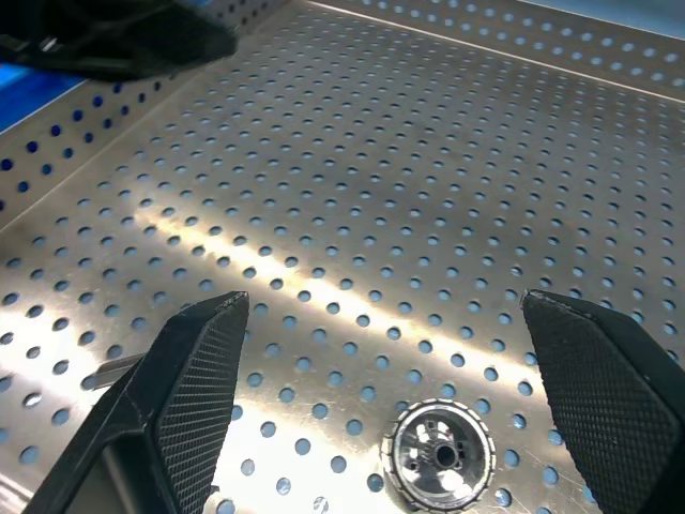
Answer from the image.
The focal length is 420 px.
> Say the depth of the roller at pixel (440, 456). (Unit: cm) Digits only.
16.2
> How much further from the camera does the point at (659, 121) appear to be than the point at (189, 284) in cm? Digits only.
12.9
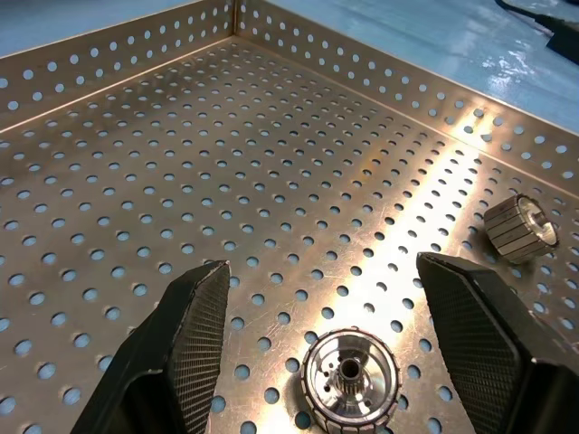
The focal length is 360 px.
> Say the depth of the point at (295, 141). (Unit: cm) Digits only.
28.1
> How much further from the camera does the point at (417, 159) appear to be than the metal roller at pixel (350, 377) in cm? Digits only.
13.2
